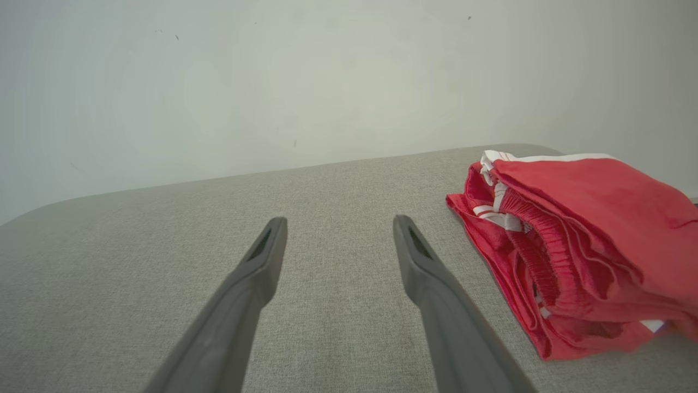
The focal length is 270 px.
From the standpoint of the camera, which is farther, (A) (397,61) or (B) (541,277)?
(A) (397,61)

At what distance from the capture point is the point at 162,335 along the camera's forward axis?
206 millimetres

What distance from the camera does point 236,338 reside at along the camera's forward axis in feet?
0.218

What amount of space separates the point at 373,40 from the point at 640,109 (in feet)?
2.073

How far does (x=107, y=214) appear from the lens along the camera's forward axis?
0.384 m

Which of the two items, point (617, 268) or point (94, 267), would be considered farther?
point (94, 267)

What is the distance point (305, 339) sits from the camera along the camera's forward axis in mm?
191

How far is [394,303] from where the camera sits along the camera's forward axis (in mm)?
205

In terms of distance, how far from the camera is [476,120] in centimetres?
59.6

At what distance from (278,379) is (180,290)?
0.132 metres

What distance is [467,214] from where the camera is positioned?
259mm

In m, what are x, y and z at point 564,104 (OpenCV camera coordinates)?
(0.478, -0.243, 0.575)

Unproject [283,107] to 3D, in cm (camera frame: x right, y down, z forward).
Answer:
(-14.5, -23.7, 58.8)

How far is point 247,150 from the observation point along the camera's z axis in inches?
25.20

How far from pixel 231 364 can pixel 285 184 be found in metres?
0.355

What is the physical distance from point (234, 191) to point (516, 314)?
38.0cm

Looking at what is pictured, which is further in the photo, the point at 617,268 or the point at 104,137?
the point at 104,137
